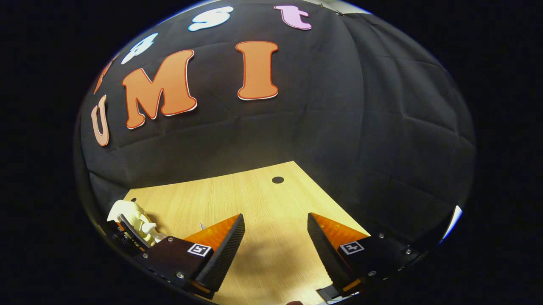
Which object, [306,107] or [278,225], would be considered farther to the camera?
[306,107]

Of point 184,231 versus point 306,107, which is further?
point 306,107

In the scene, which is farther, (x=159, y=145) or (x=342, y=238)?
(x=159, y=145)

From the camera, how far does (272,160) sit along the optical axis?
2.216 feet

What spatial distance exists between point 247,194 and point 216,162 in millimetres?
215

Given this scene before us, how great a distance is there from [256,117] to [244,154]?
0.194 metres

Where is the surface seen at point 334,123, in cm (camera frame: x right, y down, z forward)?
(30.4, -18.1, 59.3)

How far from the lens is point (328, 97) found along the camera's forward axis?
1.847 feet

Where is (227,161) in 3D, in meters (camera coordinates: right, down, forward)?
(-0.203, 0.027, 0.591)

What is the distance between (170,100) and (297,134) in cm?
57.8

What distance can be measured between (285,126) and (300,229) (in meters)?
0.467

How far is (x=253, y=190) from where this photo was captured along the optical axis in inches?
20.59

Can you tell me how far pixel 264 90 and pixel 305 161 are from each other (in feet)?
1.582

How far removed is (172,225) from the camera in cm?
33.0

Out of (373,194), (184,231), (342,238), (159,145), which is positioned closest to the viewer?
(342,238)

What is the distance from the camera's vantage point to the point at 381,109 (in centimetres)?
41.2

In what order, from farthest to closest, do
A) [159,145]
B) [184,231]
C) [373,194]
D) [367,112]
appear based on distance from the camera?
[373,194]
[367,112]
[159,145]
[184,231]

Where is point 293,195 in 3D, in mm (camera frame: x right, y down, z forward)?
(79, 164, 484)

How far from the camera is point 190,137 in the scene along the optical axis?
1.531 ft

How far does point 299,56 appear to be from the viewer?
421 millimetres

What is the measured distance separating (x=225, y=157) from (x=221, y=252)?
0.540 metres

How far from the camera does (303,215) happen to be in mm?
385

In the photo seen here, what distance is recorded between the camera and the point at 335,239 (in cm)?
8.2
